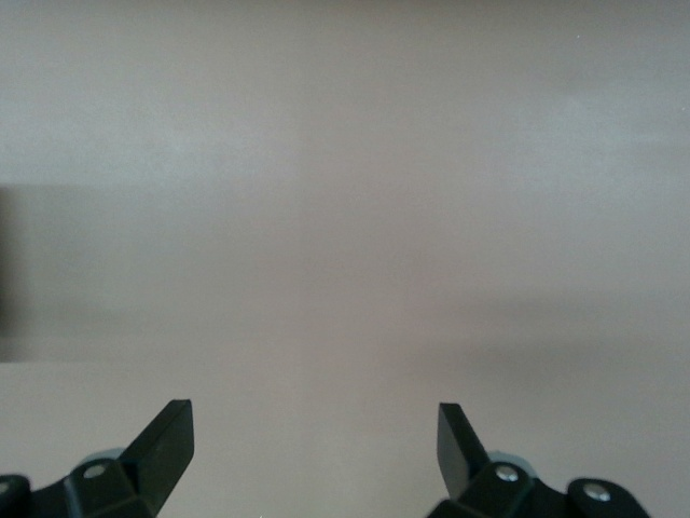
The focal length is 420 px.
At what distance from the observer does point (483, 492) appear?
99 mm

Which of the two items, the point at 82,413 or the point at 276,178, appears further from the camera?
the point at 82,413

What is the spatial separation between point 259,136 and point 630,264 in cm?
54.2

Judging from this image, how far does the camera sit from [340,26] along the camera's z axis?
21.26 inches

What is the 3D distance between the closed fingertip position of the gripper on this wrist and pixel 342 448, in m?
0.51

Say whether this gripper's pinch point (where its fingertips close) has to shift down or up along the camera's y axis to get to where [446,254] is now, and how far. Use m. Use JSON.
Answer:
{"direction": "up", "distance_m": 0.069}

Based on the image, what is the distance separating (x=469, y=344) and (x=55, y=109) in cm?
65.5

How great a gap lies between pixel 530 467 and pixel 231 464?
1.473 feet

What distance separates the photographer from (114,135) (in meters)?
0.56

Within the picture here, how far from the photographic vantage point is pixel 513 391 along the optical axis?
0.60 meters

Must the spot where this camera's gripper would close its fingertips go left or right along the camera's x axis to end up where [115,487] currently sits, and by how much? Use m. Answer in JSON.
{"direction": "left", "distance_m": 0.047}

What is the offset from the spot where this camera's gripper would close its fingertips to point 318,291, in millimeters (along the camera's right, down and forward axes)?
(-30, -16, 423)

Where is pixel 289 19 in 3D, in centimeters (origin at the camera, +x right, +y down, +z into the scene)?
(-7.6, -31.3, 54.0)

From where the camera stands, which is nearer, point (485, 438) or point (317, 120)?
point (317, 120)

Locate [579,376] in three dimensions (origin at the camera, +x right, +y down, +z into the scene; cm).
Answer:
(33.6, 16.7, 60.0)

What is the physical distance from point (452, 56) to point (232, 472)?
66.9 centimetres

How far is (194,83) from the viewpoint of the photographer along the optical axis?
551 millimetres

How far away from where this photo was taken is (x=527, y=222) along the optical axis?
57.2cm

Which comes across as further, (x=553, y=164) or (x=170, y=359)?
(x=170, y=359)

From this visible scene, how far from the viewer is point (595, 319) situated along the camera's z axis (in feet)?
1.93

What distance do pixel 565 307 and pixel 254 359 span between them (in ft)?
1.47

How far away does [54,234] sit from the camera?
579 millimetres

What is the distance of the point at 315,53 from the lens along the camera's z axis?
0.55 meters

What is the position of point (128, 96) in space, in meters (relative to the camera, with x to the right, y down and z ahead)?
(-0.293, -0.220, 0.554)

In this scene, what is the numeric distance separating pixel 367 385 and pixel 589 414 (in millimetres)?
330
